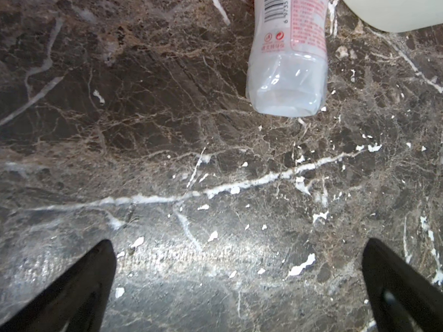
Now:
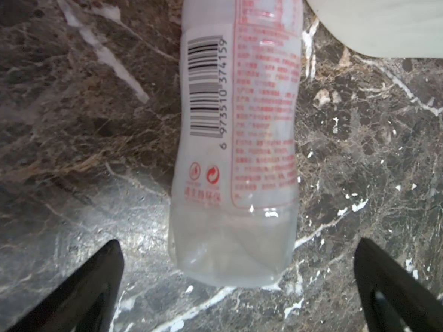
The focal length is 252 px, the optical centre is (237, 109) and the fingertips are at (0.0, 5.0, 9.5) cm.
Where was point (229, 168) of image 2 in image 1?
[289, 31]
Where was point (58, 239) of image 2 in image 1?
[173, 96]
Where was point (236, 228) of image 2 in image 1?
[293, 62]
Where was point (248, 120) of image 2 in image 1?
[300, 9]
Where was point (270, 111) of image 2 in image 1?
[312, 7]
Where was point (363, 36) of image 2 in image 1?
[371, 2]
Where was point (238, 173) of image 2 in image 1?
[294, 34]
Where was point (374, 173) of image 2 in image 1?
[386, 124]
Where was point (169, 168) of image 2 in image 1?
[239, 70]
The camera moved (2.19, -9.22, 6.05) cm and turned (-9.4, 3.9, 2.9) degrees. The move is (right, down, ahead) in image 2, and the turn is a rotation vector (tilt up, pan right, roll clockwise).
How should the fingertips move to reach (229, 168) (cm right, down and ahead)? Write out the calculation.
Match in image 1: (289, 31)
Lens distortion: small
With the camera's turn undone = (289, 31) rotated by (9.4, -3.9, -2.9) degrees = (269, -18)
Parallax in y = -18 - 168 = -186 px
Pixels from centre = -18 - 109 = -127 px
Depth = (focal length * move down - pixels from centre * move ahead) / parallax = (252 * (-9.22) - (-127) * 6.05) / (-186) = (-2323.44 - (-768.35)) / (-186) = -1555.09 / (-186) = 8.4 cm
Right of the camera: about -0.3 cm
Down from the camera: about 1.8 cm
From the fingertips = (right, down, depth) - fingertips = (-0.3, 1.8, 8.4) - (0.0, 5.0, 9.5) = (-0.3, -3.2, -1.1) cm
Would the fingertips close on that exact spot? no
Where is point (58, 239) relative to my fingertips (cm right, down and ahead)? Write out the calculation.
Match in image 1: (173, 96)
Lens distortion: small
With the camera's turn undone = (173, 96) rotated by (9.4, -3.9, -2.9) degrees = (151, 57)
Parallax in y = 57 - 239 = -182 px
Pixels from centre = 57 - 109 = -52 px
Depth = (focal length * move down - pixels from centre * move ahead) / parallax = (252 * (-9.22) - (-52) * 6.05) / (-182) = (-2323.44 - (-314.6)) / (-182) = -2008.84 / (-182) = 11.0 cm
Right of the camera: about -7.8 cm
Down from the camera: about 5.3 cm
From the fingertips = (right, down, depth) - fingertips = (-7.8, 5.3, 11.0) - (0.0, 5.0, 9.5) = (-7.8, 0.3, 1.5) cm
Would the fingertips close on that exact spot? no
